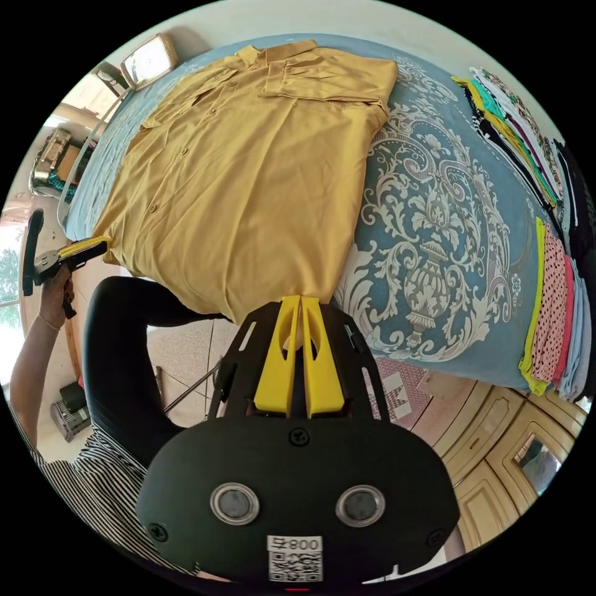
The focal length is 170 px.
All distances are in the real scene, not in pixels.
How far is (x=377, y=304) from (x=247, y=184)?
0.270m

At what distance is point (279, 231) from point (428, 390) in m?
1.247

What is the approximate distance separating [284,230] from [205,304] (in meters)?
0.212

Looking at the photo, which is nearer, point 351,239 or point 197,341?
point 351,239

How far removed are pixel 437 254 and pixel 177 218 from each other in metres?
0.446

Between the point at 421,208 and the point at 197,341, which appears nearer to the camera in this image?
the point at 421,208

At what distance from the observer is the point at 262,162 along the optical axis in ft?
0.753

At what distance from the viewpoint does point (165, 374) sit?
1.096 m

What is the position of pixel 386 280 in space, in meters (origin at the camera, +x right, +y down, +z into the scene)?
(0.124, -0.030, 0.224)

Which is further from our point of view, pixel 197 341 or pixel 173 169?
pixel 197 341

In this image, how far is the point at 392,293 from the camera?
22.4 cm

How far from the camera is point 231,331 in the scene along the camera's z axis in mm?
1002

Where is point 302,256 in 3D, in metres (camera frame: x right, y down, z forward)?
(0.007, -0.061, 0.230)

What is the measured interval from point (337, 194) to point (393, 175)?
0.363ft

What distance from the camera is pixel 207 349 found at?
3.371 feet

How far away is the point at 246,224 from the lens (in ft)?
0.778

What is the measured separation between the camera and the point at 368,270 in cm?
22.5

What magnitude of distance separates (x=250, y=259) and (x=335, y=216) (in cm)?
13.3

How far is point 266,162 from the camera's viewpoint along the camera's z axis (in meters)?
0.229

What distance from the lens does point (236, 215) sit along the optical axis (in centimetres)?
23.8

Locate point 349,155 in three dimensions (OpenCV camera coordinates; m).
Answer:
(0.078, -0.218, 0.199)
